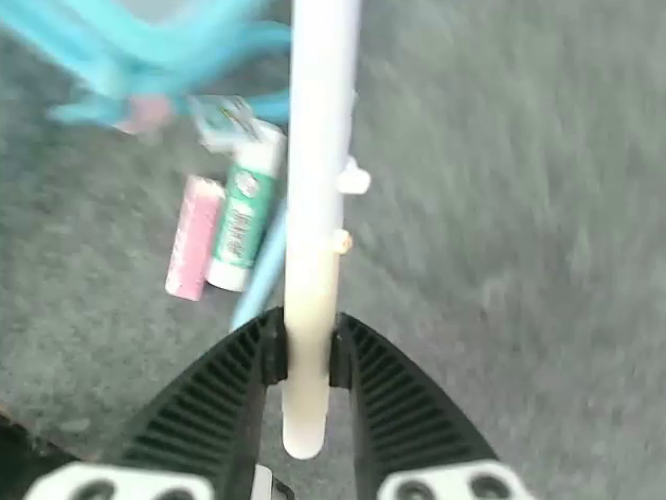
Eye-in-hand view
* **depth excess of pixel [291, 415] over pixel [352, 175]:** 2.9 cm
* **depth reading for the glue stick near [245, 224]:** 23.4 cm
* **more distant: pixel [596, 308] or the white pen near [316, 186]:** Pixel [596, 308]
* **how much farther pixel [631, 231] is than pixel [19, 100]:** 3.7 cm
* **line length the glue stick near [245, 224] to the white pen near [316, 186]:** 13.0 cm
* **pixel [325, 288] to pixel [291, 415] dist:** 4.4 cm
